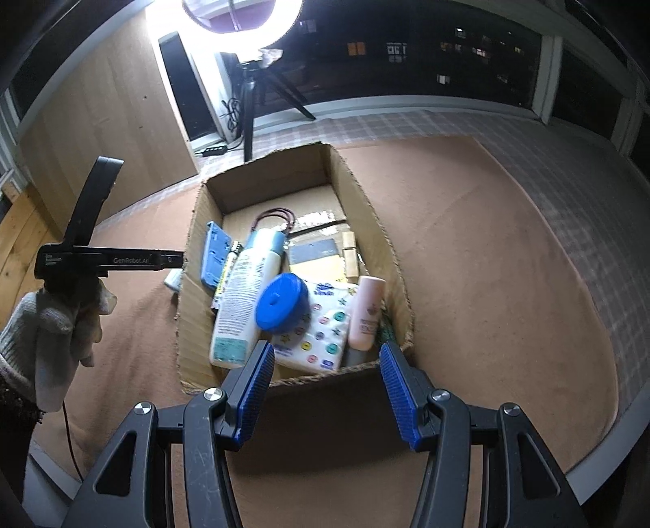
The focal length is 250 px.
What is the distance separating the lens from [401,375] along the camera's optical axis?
0.292ft

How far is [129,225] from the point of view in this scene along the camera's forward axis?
38.3 cm

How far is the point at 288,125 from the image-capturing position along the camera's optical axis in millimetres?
469

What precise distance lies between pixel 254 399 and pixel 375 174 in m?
0.324

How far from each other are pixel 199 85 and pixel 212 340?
51.2cm

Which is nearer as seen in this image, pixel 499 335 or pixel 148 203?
pixel 499 335

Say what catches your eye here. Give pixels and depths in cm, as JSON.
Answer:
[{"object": "round blue tape case", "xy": [282, 302], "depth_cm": 18.0}, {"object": "tissue pack", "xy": [317, 333], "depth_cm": 18.0}, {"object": "pink bottle", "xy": [366, 317], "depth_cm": 17.8}, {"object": "tripod", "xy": [251, 105], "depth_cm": 34.7}, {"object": "blue flat case", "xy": [215, 255], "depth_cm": 24.4}, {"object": "box", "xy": [191, 284], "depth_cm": 20.2}]

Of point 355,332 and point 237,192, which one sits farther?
point 237,192

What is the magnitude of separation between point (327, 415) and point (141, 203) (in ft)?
1.813

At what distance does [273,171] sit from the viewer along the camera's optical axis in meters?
0.291

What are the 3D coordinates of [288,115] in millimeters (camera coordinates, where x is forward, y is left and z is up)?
(471, 86, 376)

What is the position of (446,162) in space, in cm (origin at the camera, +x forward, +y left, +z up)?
(32.2, -18.6, 18.5)

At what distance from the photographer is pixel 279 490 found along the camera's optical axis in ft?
0.491

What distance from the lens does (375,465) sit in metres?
0.153

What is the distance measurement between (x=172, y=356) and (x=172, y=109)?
0.422m

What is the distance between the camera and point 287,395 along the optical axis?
19.3 cm

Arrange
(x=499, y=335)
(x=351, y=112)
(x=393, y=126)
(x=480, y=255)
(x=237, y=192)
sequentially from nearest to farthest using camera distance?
1. (x=499, y=335)
2. (x=480, y=255)
3. (x=237, y=192)
4. (x=393, y=126)
5. (x=351, y=112)

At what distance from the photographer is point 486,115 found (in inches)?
16.90
